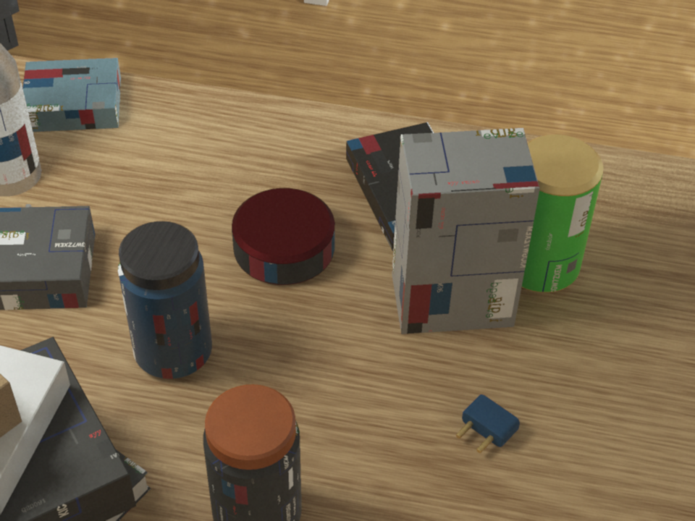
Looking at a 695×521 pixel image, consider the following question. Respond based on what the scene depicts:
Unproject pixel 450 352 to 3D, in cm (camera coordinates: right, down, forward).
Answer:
(8.1, 7.3, 99.0)

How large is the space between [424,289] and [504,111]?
4.844 feet

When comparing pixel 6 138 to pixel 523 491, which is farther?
pixel 6 138

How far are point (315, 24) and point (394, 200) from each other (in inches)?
60.92

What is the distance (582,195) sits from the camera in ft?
3.102

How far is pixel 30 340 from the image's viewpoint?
3.253 ft

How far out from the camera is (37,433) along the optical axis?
813mm

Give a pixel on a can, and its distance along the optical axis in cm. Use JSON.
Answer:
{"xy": [561, 210], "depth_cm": 95.4}

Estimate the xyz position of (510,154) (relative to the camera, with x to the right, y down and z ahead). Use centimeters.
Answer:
(11.8, -7.7, 90.9)

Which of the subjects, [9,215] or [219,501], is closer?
[219,501]

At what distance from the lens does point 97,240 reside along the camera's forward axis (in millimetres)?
1062

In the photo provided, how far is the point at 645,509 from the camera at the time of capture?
900 millimetres

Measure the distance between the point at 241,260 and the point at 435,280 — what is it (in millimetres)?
172

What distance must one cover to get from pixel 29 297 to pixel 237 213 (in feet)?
0.590

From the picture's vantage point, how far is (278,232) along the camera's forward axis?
1024 mm

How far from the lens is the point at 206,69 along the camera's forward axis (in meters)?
2.453

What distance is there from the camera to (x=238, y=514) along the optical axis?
2.740ft

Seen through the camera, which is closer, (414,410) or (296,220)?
(414,410)
